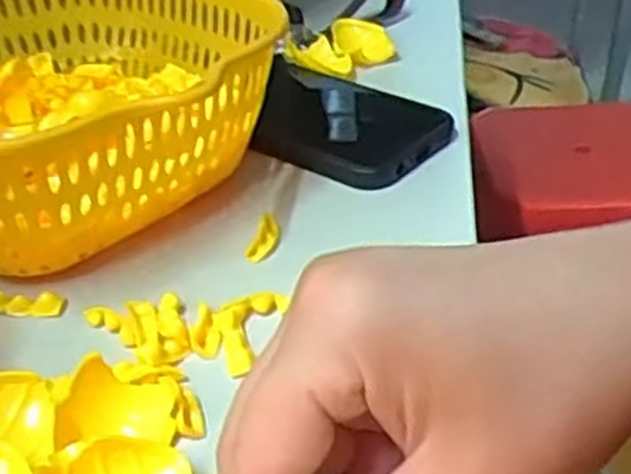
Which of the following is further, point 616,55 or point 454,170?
point 616,55

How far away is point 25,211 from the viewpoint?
32.3 centimetres

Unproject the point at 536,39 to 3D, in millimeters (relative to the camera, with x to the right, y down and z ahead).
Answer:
(489, -435, 1909)

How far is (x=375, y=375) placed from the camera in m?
0.185

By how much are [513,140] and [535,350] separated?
0.930 meters

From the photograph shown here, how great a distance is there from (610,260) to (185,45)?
31.3 cm

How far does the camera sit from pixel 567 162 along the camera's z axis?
1.074m

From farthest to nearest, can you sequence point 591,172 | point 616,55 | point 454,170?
point 616,55 → point 591,172 → point 454,170

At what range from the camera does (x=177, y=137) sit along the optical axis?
0.364 meters

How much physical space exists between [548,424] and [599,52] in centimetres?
196.9

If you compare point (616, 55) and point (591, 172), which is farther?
point (616, 55)

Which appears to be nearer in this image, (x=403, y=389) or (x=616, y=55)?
(x=403, y=389)

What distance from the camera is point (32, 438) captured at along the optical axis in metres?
0.283

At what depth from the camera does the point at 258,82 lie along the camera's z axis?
386mm

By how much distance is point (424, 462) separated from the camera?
0.622 feet

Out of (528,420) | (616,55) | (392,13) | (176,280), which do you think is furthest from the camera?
(616,55)

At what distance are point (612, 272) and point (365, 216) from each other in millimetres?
228

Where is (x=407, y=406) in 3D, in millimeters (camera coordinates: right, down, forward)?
(20, 36, 187)

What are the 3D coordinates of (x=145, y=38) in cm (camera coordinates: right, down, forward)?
(-9.4, -11.0, 48.4)

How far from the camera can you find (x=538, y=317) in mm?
188

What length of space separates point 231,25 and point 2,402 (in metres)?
0.223

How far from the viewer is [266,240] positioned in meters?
0.381

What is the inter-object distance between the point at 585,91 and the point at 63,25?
60.51 inches
